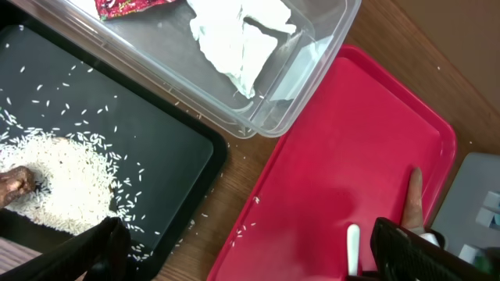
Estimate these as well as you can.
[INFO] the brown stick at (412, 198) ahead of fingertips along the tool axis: 24.9 centimetres
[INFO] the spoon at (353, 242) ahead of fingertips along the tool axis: 20.4 centimetres
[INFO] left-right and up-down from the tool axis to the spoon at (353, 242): 15.5 centimetres right and 23.2 centimetres down
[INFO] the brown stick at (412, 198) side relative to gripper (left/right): right
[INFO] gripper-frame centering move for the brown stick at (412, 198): 25.8 centimetres right and 18.6 centimetres down
